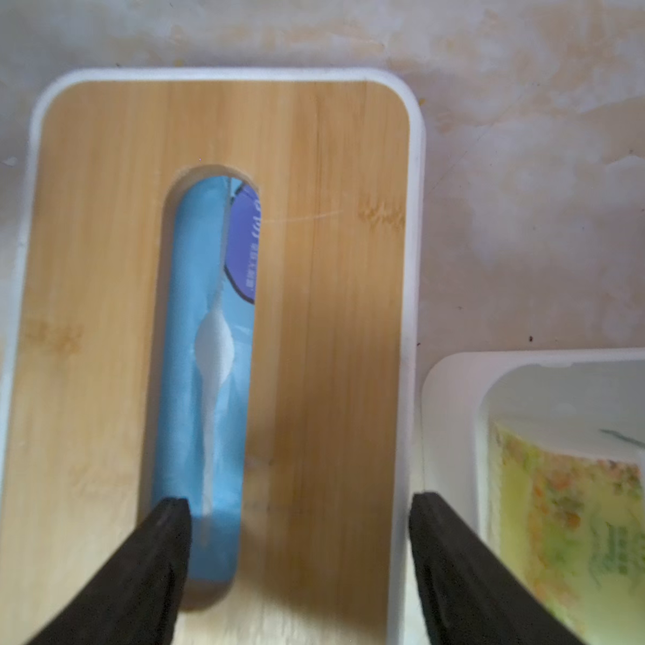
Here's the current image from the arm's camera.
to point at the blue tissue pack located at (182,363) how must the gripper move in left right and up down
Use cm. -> Shift it 3.6cm left and 2.5cm up.
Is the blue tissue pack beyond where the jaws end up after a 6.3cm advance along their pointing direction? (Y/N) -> N
